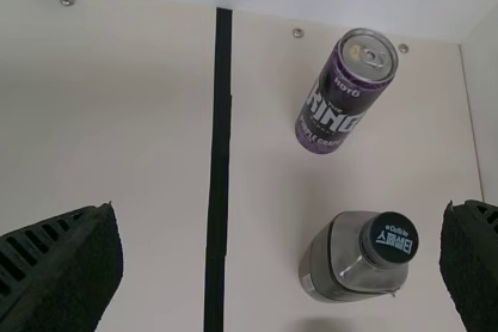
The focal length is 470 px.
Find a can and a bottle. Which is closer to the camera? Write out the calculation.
Can: at (360, 67), depth ≈ 39.2 cm
Bottle: at (357, 258), depth ≈ 34.7 cm
Comparison: 34.7 < 39.2
Closer to the camera: bottle
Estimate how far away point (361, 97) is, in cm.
40.8
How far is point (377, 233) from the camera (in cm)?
33.1
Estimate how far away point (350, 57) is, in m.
0.393
